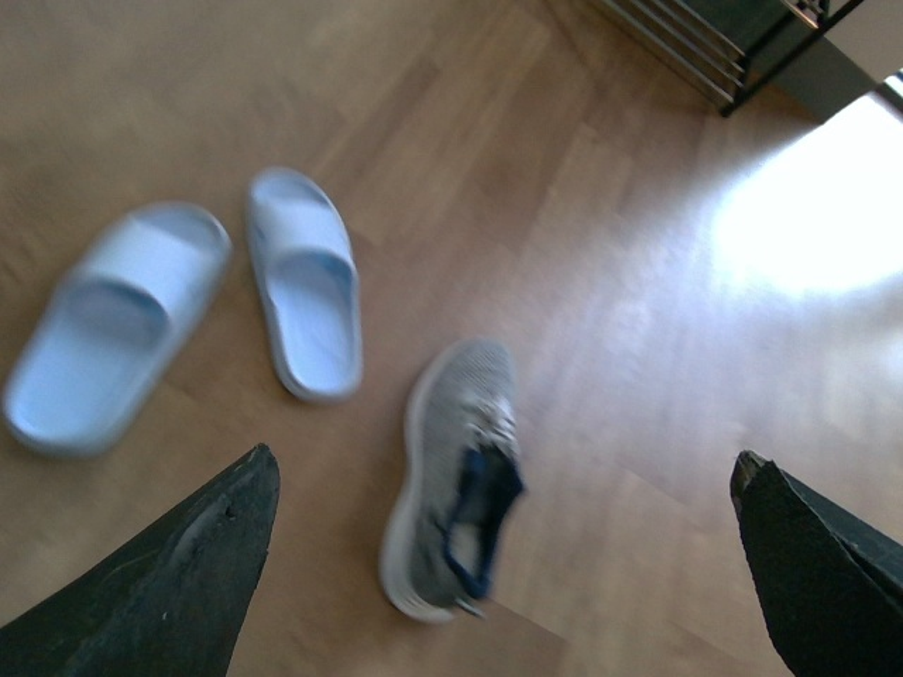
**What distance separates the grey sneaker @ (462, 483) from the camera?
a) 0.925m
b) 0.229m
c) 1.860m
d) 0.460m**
d)

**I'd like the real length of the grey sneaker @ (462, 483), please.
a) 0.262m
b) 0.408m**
a)

